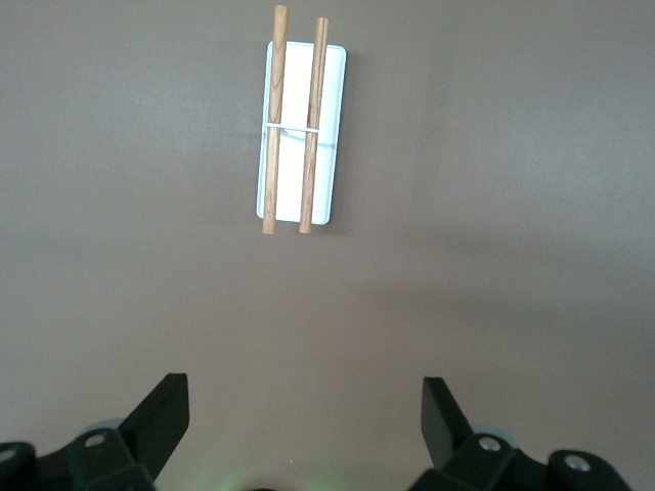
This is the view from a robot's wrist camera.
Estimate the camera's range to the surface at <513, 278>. 582mm
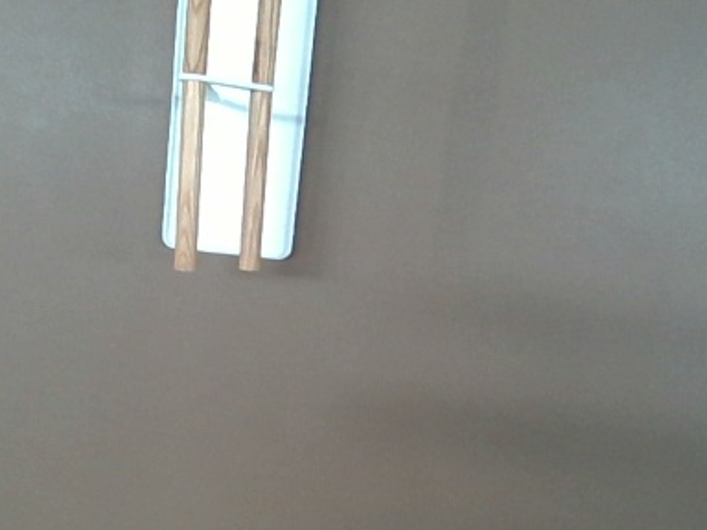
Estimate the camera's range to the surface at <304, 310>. 592mm
